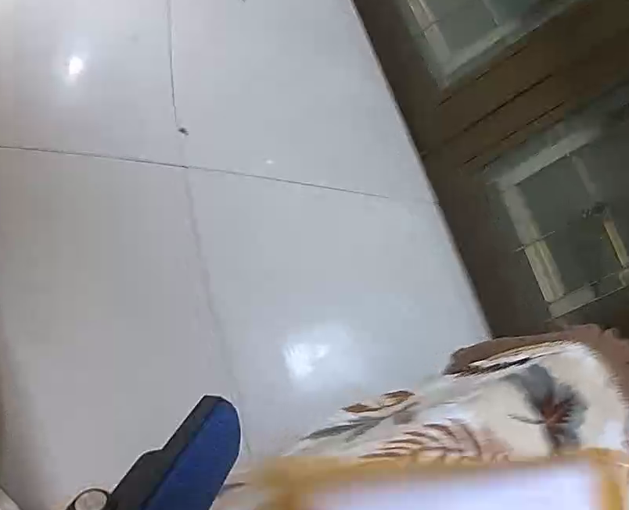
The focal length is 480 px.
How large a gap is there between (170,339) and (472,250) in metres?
0.893

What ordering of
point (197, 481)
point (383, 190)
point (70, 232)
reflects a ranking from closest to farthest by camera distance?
point (197, 481)
point (70, 232)
point (383, 190)

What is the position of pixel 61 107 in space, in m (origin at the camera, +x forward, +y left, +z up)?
(0.706, 0.440, 0.239)

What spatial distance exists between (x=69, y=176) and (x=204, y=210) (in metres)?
0.249

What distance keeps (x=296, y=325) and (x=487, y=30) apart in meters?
1.020

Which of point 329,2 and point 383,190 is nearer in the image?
point 383,190

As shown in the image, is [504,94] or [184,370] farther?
[504,94]

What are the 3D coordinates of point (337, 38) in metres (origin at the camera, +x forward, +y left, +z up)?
(1.405, -0.045, 0.674)

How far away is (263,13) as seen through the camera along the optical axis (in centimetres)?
120.5

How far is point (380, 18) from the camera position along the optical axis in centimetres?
152.3

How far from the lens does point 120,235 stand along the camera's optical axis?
0.696 metres

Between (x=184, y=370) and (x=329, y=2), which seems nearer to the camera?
(x=184, y=370)

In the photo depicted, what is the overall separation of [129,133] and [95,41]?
22.4cm

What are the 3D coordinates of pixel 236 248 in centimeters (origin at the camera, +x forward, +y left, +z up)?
(83.1, 13.6, 1.1)

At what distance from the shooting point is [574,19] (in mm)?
1041

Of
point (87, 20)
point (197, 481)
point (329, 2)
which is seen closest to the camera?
point (197, 481)

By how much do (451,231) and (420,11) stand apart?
2.442ft

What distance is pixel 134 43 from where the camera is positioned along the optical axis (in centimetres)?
86.6

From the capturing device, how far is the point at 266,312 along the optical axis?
809 mm

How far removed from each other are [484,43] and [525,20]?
14.1 cm

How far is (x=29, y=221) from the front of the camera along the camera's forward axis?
0.604 metres

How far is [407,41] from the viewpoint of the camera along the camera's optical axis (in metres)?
1.441

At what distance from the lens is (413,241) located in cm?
118.5
